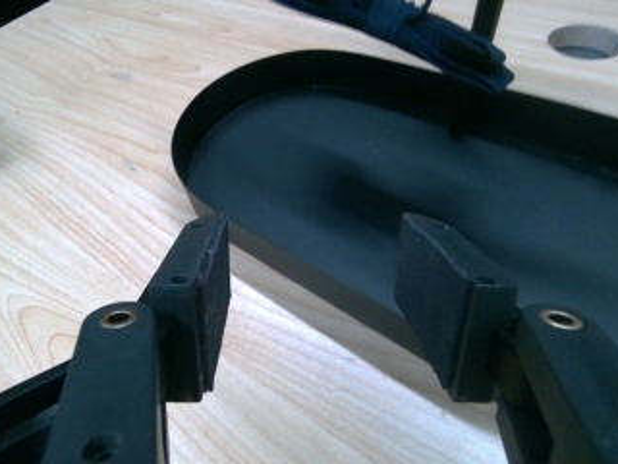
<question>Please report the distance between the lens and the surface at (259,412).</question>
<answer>about 17.7 centimetres</answer>
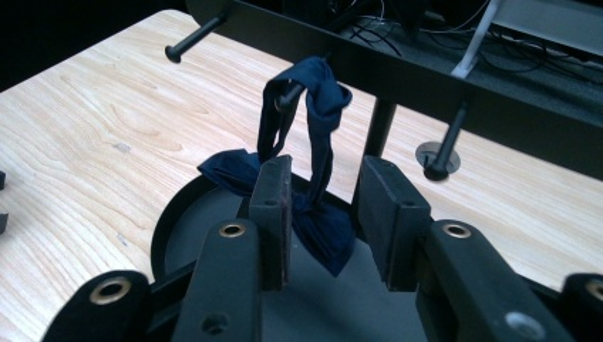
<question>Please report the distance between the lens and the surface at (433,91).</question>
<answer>about 13.5 centimetres</answer>
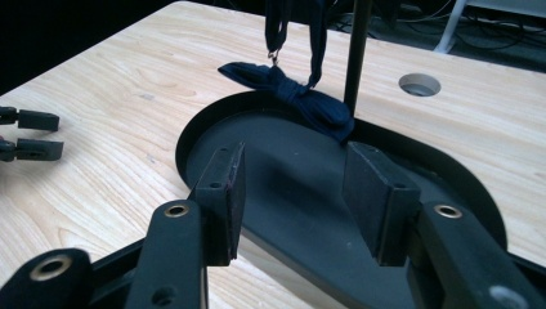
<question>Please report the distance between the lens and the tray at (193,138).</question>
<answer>about 31.8 centimetres</answer>
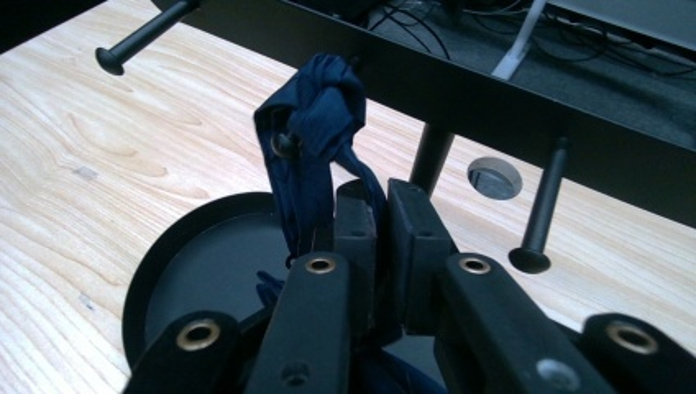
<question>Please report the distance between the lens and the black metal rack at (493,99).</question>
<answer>about 10.0 centimetres</answer>
